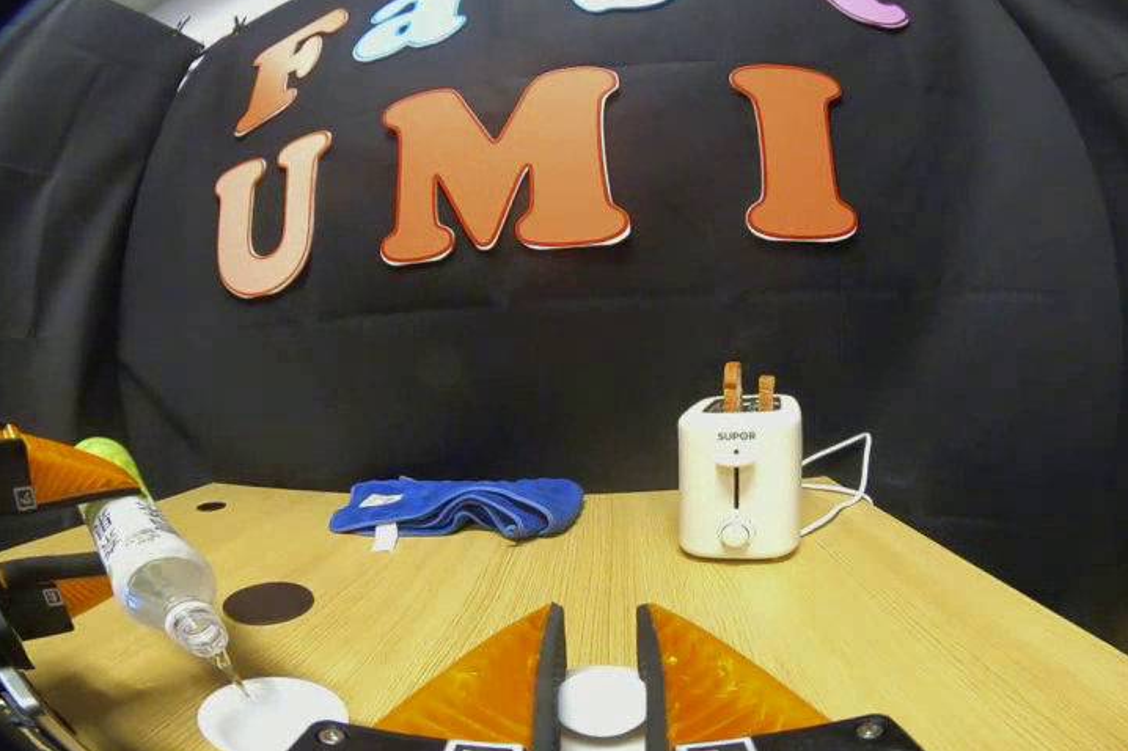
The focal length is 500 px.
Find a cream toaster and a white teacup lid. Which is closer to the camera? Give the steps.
Cream toaster: pixel (740, 476), depth ≈ 44.7 cm
White teacup lid: pixel (602, 707), depth ≈ 9.9 cm
Comparison: 9.9 < 44.7
Answer: white teacup lid
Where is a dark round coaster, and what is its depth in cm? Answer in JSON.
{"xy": [269, 600], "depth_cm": 39.0}
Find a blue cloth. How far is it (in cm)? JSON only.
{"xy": [456, 508], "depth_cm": 62.2}
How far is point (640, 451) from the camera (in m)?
0.707
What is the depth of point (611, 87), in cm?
61.1
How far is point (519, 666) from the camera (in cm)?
10.9
